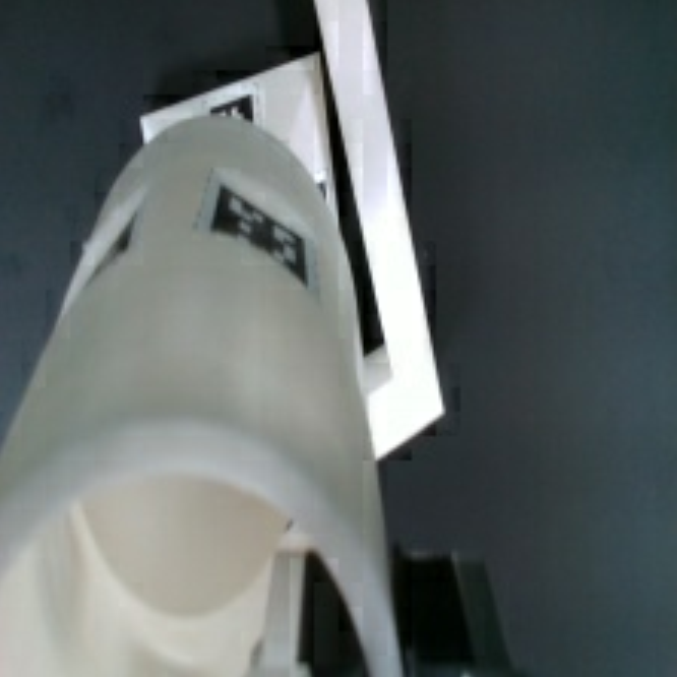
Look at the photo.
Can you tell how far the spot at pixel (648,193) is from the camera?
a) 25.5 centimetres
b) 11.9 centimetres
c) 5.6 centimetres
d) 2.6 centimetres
a
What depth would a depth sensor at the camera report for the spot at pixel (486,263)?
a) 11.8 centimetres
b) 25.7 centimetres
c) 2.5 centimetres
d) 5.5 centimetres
b
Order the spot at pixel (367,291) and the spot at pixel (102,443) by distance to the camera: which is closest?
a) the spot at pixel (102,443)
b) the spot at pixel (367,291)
a
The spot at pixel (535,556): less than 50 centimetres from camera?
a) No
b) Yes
b
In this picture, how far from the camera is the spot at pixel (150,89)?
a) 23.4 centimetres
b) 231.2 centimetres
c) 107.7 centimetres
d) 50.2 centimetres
a
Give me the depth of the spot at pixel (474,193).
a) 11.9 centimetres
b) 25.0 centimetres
b
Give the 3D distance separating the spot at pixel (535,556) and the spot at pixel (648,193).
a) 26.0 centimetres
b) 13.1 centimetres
b
